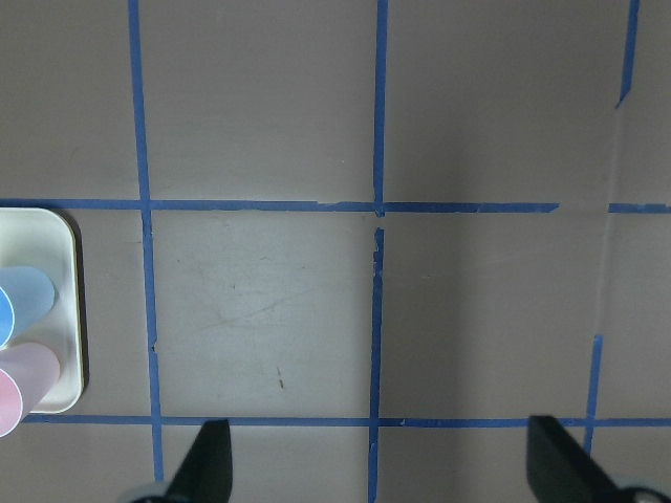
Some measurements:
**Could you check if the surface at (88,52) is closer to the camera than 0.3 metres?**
no

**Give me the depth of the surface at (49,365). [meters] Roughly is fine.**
0.50

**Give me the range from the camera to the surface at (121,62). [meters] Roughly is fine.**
0.47

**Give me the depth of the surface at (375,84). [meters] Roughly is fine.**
0.47

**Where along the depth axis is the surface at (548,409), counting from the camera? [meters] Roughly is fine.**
0.54

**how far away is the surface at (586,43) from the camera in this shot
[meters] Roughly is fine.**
0.47

